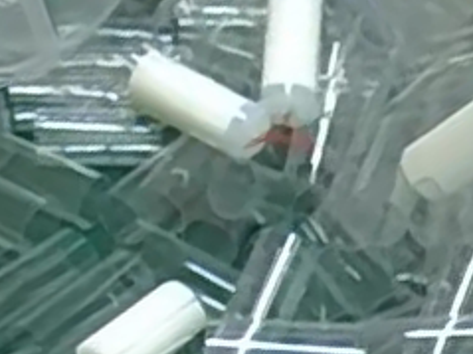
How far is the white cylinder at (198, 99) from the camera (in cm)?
40.7
